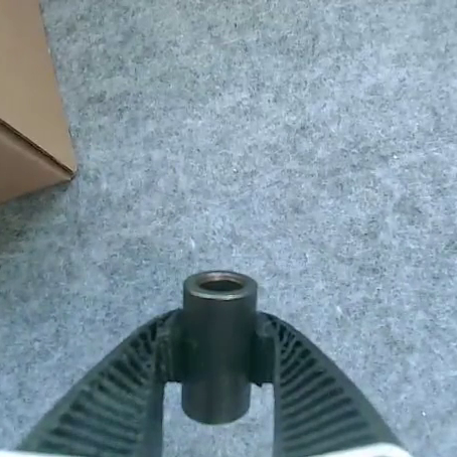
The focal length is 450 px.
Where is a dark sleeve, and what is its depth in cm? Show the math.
Location: (219, 301)
Edges: (218, 271), (218, 423)
Size in pixels = 423 - 271 = 152 px
Real size ~ 4.0 cm
Distance from the camera = focal length * real size / size in pixels = 450 * 4.0 / 152 = 11.8 cm
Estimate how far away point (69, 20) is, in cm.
21.2
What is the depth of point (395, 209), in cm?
17.5
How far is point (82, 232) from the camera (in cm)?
19.5
